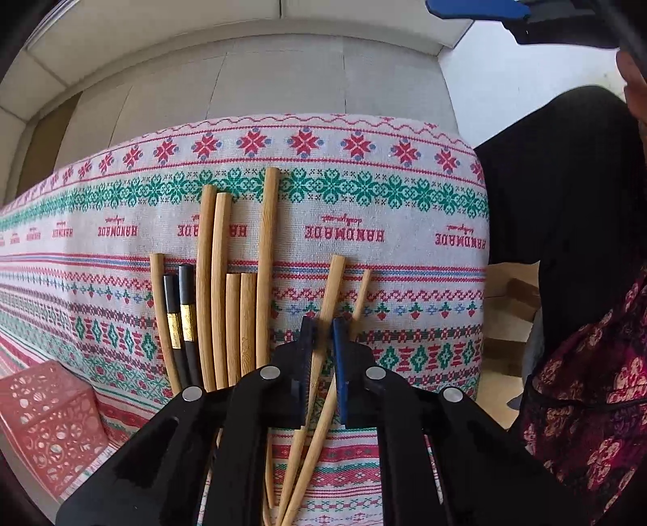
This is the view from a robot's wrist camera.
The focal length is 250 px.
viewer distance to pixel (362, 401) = 7.1cm.
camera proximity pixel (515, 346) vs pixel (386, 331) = Pixel (386, 331).
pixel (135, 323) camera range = 11.8cm.
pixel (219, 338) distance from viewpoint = 11.9cm.
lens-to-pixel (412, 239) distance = 13.1cm.
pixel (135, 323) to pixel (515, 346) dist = 61.9cm.
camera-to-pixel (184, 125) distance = 12.4cm.
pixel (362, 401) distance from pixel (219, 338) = 8.3cm.
